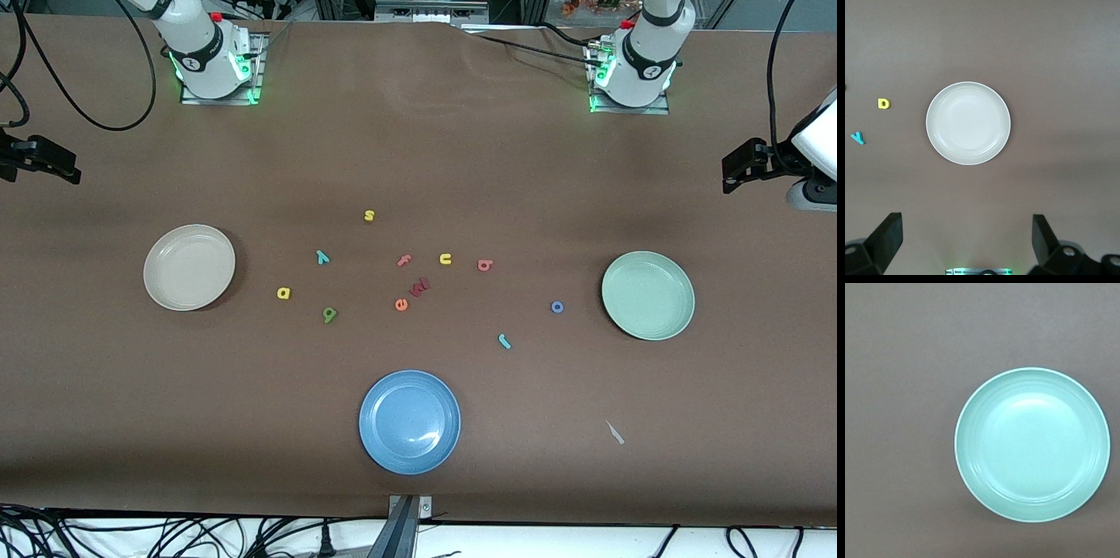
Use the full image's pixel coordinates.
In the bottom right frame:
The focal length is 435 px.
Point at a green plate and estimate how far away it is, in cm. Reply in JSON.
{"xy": [1031, 445], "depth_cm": 57.2}
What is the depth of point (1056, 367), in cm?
55.7
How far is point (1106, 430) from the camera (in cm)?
54.7
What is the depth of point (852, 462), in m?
0.58
